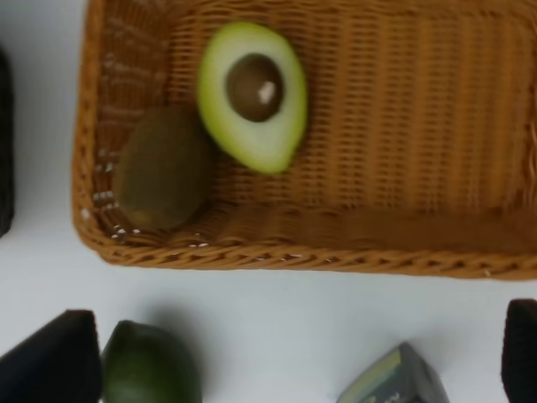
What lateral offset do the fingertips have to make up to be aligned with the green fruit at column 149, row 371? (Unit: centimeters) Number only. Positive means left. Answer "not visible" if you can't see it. 7.9
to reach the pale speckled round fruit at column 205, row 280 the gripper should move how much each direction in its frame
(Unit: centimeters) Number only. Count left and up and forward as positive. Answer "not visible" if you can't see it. not visible
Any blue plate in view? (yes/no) No.
